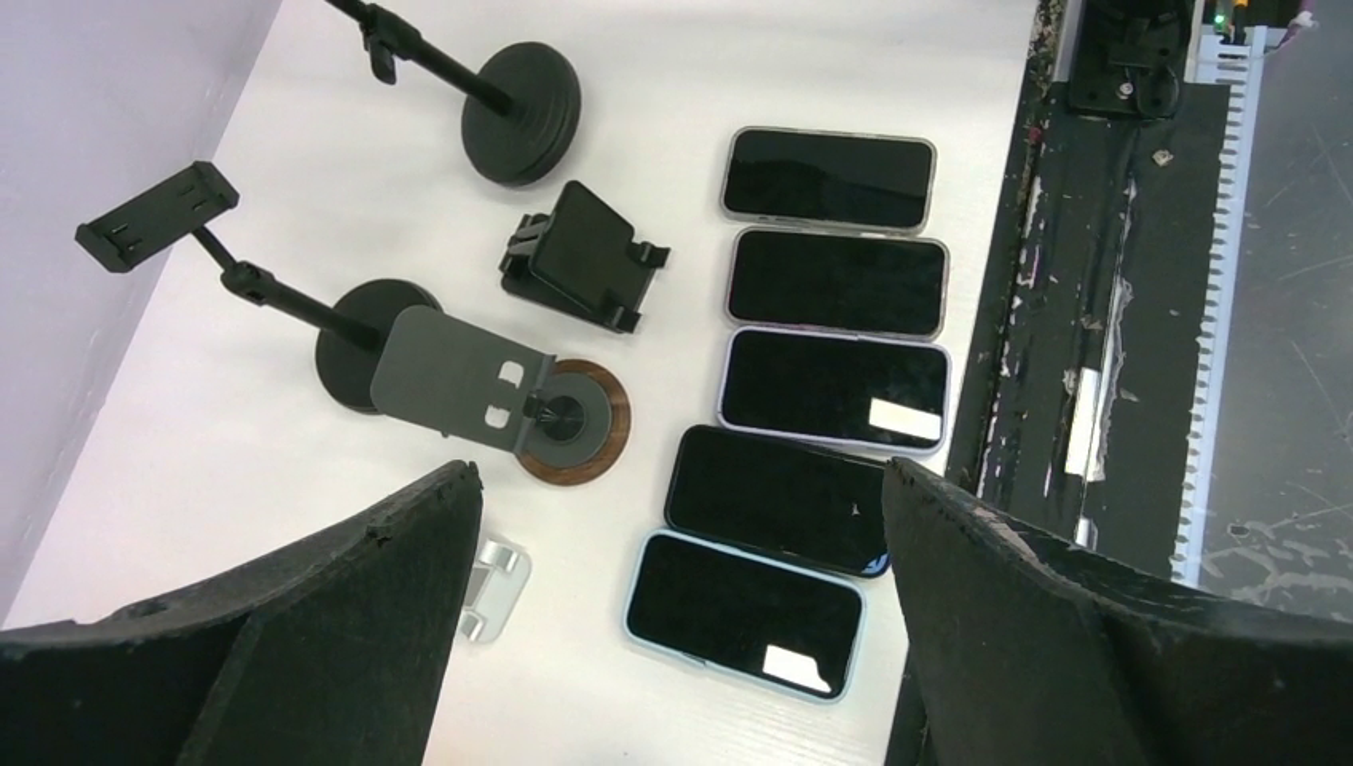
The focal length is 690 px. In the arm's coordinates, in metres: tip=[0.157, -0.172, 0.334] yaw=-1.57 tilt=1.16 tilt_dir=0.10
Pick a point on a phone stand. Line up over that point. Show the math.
Phone stand: at (575, 267)
Where the gripper would land: (800, 539)
Error right in the image: about -0.134 m
Error up in the image: about 0.178 m
Image right, in the arm's axes = (cos(yaw), sin(yaw)) = (cos(-1.57), sin(-1.57)) = (0.001, -1.000)
Image up, in the arm's axes = (-sin(yaw), cos(yaw)) = (1.000, 0.001)
Move = error right * image right + error up * image up = -0.134 * (0.001, -1.000) + 0.178 * (1.000, 0.001) = (0.178, 0.134) m
Goal = tip + move = (0.157, -0.172) + (0.178, 0.134) = (0.335, -0.038) m
Length of the move = sqrt(0.178^2 + 0.134^2) = 0.223 m
Already lined up (within 0.02 m)? 0.223 >= 0.02, so no
